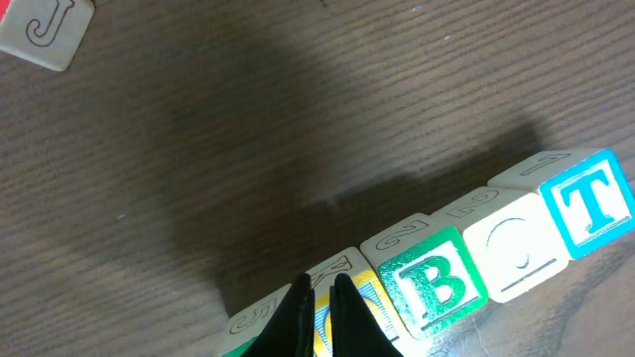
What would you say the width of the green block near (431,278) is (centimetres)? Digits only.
3.0
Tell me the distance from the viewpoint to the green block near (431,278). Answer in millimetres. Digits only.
106
